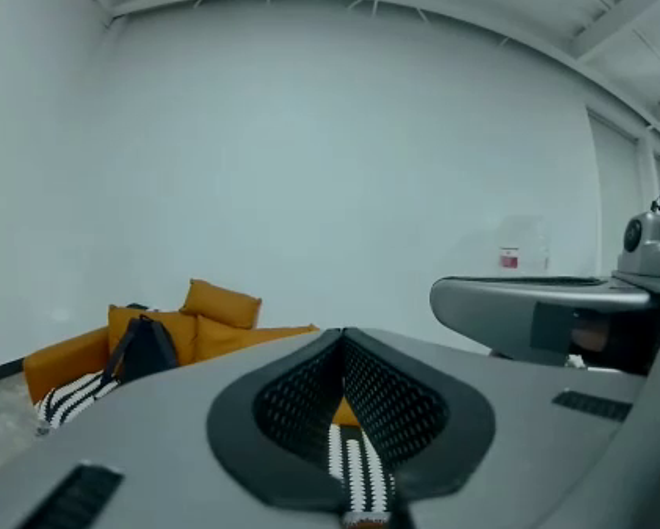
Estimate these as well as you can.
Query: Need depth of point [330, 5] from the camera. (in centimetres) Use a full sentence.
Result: Along the camera's viewing axis, point [330, 5] is 95.4 cm out.
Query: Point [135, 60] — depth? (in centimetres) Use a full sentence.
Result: The distance between the lens and point [135, 60] is 93.3 cm.
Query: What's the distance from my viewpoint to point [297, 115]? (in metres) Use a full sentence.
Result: Measured from the camera, point [297, 115] is 1.042 m away.
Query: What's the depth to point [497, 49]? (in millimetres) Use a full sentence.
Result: The distance from the camera to point [497, 49] is 999 mm.
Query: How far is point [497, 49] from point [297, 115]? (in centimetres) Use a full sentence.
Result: The Euclidean distance from point [497, 49] to point [297, 115] measures 152.4 cm.
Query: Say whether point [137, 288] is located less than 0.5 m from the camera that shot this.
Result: No
